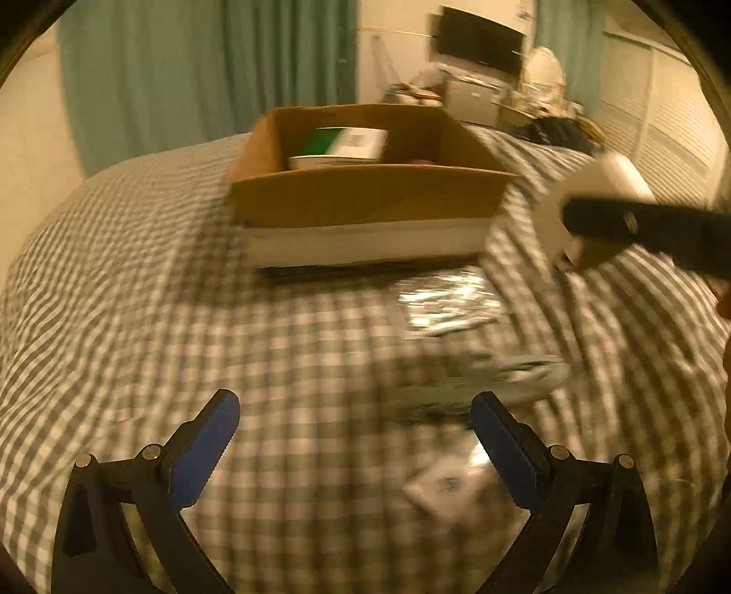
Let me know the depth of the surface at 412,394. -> 6.7 inches
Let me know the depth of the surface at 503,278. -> 9.2 inches
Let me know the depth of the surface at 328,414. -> 6.5 inches
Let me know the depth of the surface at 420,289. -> 9.1 inches
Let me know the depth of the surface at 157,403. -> 6.2 inches
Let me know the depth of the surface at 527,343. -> 7.5 inches
